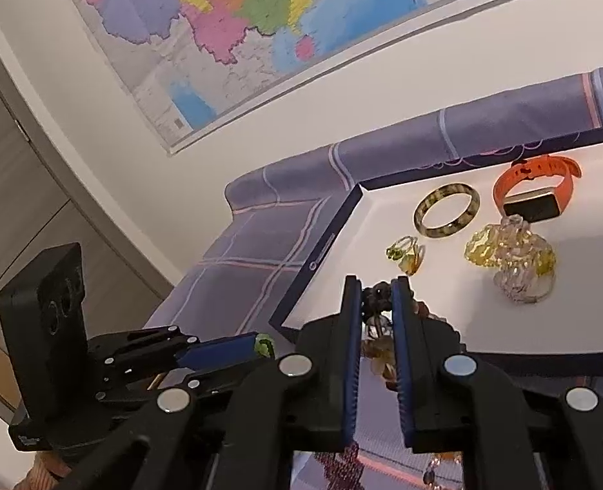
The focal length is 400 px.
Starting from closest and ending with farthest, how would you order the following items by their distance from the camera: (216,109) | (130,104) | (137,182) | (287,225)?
(287,225) → (216,109) → (130,104) → (137,182)

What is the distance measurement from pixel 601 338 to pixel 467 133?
0.27 meters

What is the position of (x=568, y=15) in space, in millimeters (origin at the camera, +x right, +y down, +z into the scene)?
(228, -197, 245)

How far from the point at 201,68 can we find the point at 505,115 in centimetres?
47.1

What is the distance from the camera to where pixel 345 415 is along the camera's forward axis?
76 mm

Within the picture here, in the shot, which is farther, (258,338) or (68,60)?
(68,60)

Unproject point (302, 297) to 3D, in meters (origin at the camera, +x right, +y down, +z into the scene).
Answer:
(0.000, 0.049, 0.369)

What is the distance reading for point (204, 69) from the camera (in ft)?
1.92

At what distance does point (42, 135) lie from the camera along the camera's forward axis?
127.6cm

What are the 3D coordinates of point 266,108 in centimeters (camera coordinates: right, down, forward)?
(-5.6, -20.2, 57.0)

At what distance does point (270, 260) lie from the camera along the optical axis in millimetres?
497

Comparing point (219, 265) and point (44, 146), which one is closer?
point (219, 265)

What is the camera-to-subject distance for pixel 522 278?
0.764ft

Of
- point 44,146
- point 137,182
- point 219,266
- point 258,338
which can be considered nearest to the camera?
point 258,338

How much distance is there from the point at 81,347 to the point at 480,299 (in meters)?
0.27

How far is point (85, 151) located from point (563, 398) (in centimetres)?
154.8

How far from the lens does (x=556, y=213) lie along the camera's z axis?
0.24m

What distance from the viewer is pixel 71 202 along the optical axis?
137.2 cm

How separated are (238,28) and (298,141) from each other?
19.4 cm

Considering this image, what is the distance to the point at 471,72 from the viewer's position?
1.146 feet

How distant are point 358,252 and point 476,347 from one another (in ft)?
0.59

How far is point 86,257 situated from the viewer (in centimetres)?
140.3

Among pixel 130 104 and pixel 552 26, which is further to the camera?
pixel 130 104
